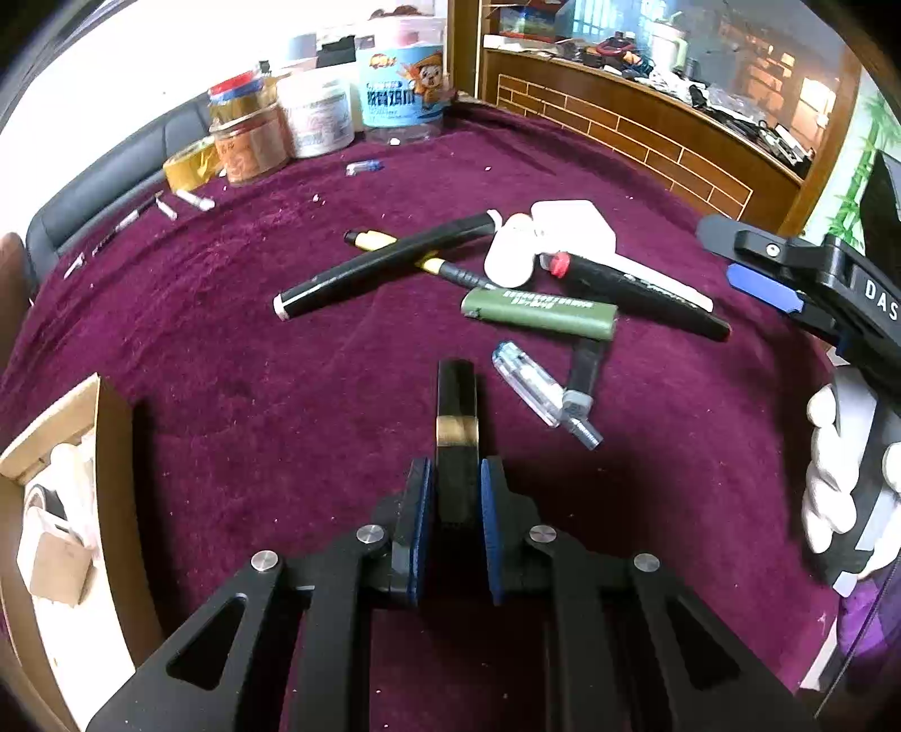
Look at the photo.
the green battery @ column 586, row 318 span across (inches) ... 0.7
